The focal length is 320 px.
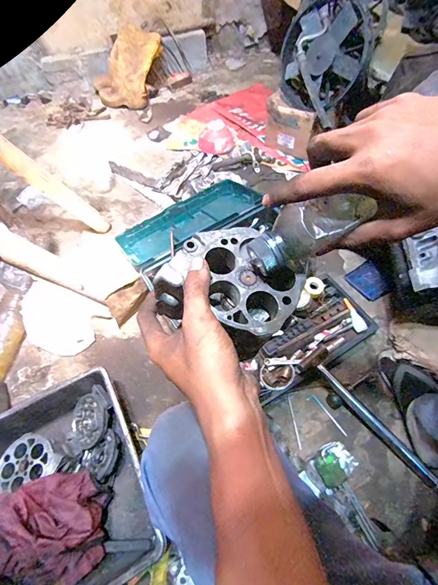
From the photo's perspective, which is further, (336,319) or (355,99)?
(355,99)

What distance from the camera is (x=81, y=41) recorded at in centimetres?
151.1

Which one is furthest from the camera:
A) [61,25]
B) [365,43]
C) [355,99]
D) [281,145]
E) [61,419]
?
[61,25]

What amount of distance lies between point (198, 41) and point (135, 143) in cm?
66.9

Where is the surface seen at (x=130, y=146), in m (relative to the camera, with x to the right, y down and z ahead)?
(-0.376, -0.617, 1.358)

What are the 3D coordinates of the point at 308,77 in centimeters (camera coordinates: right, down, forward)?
(30.4, -72.7, 108.6)

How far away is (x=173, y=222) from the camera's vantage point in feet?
3.426

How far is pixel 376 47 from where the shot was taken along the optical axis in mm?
1037

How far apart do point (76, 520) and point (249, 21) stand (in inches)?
80.48

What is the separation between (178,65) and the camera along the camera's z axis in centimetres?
157.1

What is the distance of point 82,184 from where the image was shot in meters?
1.274

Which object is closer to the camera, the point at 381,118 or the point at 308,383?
the point at 381,118

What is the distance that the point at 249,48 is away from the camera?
1663 millimetres

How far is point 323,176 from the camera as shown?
9.05 inches

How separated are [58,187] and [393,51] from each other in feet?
3.641

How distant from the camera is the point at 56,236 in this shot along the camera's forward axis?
1090 mm

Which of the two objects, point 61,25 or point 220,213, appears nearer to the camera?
point 220,213

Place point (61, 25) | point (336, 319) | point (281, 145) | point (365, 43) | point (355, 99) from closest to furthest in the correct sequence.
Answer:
point (336, 319), point (365, 43), point (355, 99), point (281, 145), point (61, 25)

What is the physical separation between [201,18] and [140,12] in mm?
280

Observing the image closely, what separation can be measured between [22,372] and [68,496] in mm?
392

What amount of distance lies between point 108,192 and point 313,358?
3.161ft

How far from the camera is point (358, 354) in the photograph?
817 mm

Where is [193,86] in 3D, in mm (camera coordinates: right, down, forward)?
(-124, -995, 1551)
